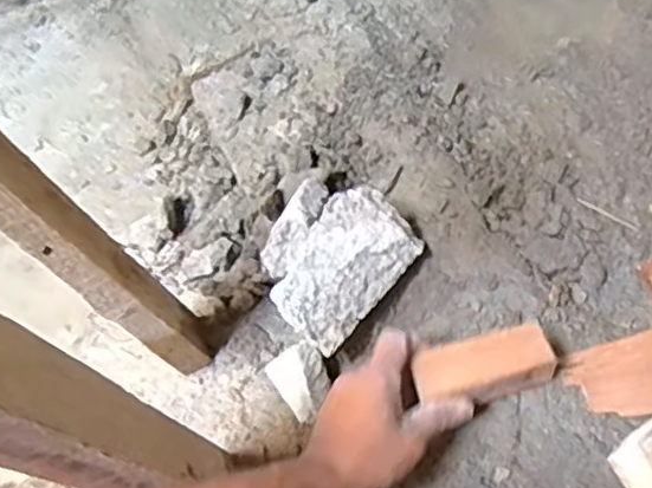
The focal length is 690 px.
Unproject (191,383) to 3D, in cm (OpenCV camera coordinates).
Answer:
(-13.5, 14.3, 73.8)

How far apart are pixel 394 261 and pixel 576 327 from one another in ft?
0.586

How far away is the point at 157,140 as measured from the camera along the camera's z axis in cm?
88.6

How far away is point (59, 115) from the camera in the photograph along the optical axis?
0.957 meters

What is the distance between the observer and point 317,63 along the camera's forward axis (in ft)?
2.722

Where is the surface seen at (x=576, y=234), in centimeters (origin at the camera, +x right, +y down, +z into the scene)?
(24.6, -0.9, 64.9)

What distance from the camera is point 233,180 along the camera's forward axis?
811 mm

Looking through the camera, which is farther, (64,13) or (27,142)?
(64,13)

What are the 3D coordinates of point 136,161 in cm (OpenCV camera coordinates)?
(-22.5, -10.1, 88.1)

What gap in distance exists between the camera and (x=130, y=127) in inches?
35.84

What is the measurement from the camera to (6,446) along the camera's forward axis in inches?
14.52

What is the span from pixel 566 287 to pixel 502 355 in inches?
4.92

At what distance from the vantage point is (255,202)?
0.756 meters

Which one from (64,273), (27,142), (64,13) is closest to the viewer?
(64,273)

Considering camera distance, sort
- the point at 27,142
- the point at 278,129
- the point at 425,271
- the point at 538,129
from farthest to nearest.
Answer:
the point at 27,142, the point at 278,129, the point at 538,129, the point at 425,271

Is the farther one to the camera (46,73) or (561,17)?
(46,73)

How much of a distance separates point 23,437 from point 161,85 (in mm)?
633

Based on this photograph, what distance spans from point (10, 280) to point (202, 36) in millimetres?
373

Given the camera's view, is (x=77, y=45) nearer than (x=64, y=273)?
No

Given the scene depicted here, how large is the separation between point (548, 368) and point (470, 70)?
39.1 centimetres

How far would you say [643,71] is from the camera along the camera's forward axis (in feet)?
2.357

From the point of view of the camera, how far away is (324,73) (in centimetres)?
82.0

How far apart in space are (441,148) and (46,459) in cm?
48.4
